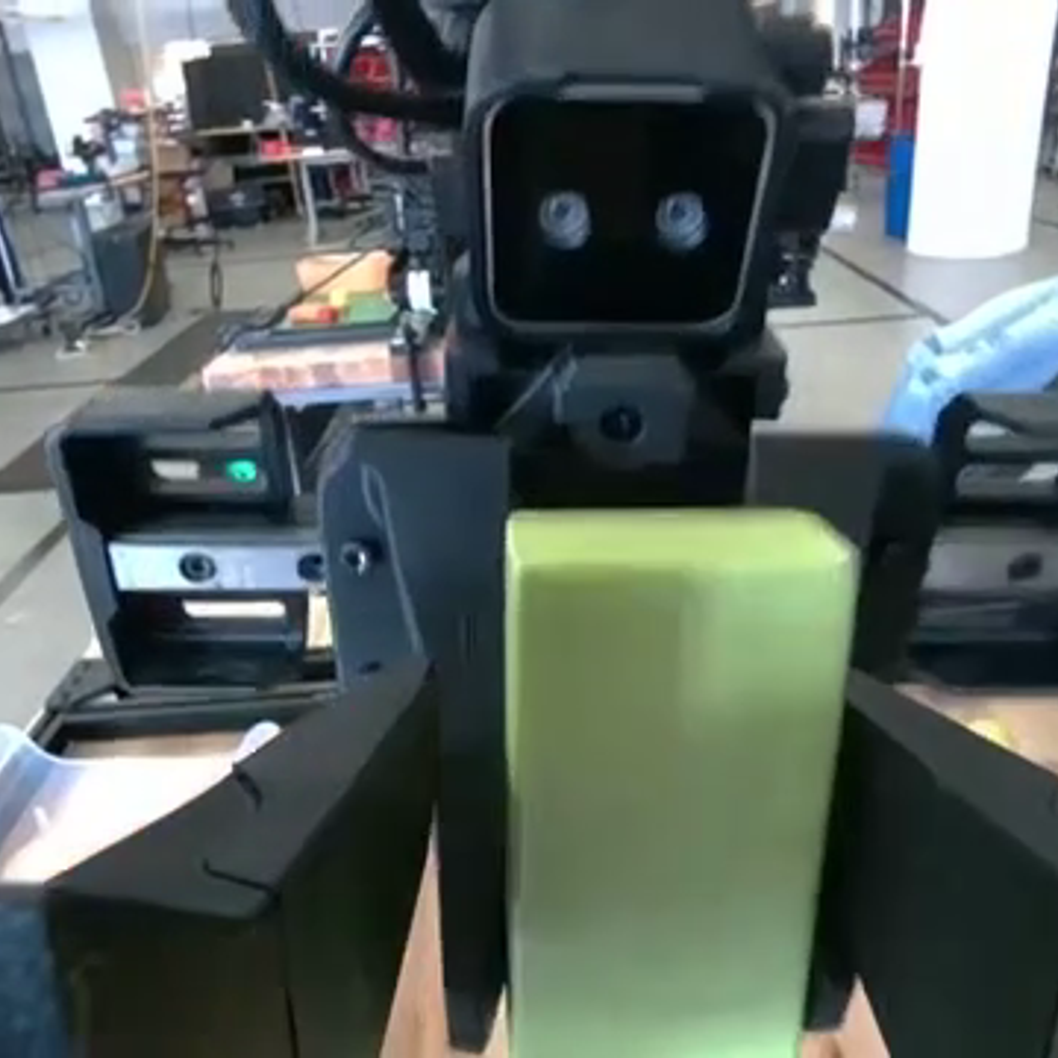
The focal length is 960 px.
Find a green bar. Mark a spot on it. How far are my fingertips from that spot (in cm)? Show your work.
Where the fingertips would meet: pixel (633, 703), depth ≈ 11.0 cm
Green bar: pixel (677, 606), depth ≈ 8.0 cm
Forward = object depth - fingertip depth = 8.0 - 11.0 = -3.0 cm
Right of the fingertips ≈ 0.1 cm
Down from the fingertips ≈ -1.3 cm
Distance = sqrt(forward^2 + right^2 + down^2) = sqrt((-3.0)^2 + 0.1^2 + (-1.3)^2) = 3.3 cm
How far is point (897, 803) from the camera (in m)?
0.082
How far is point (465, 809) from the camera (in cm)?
11.1
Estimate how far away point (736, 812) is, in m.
0.087
